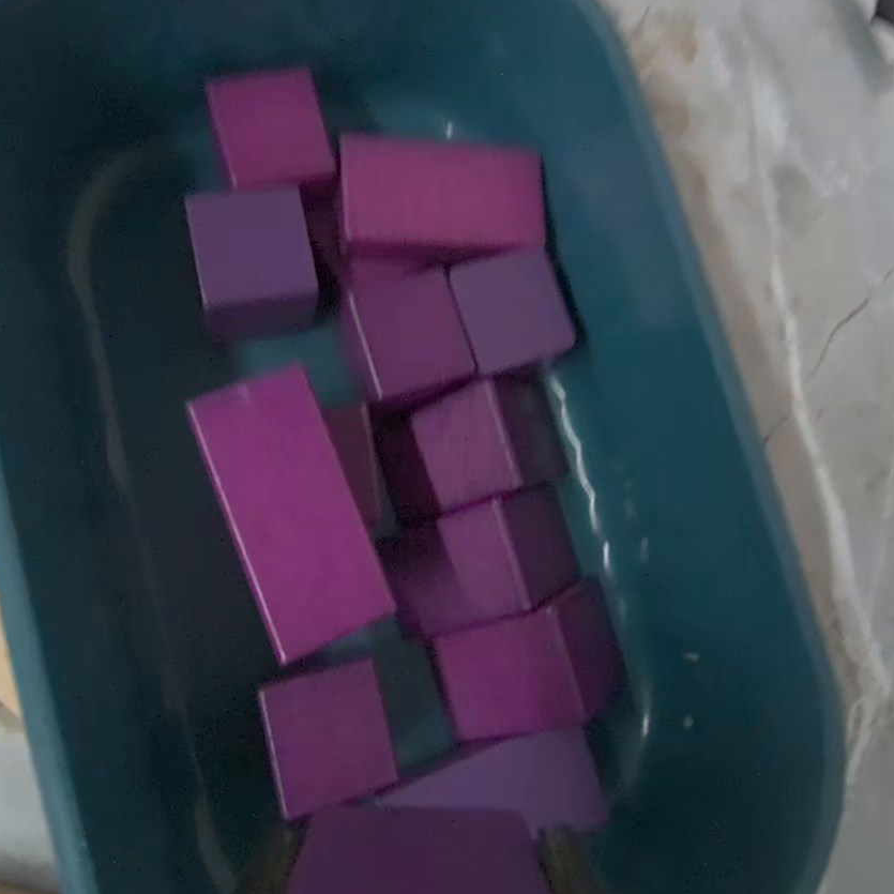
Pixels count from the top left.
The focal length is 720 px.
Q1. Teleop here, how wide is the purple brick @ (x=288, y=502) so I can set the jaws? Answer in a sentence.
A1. To grasp the purple brick @ (x=288, y=502), the gripper must open about 0.029 m.

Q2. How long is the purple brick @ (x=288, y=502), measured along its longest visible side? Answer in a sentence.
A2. End to end, the purple brick @ (x=288, y=502) spans about 0.059 m.

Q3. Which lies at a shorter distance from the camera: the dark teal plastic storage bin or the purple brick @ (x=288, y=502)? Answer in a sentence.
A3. In the comparison between the dark teal plastic storage bin and the purple brick @ (x=288, y=502), the closer to the camera is the purple brick.

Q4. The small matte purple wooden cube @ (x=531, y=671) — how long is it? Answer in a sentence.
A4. In the real world, the longest dimension of the small matte purple wooden cube @ (x=531, y=671) is about 0.054 m.

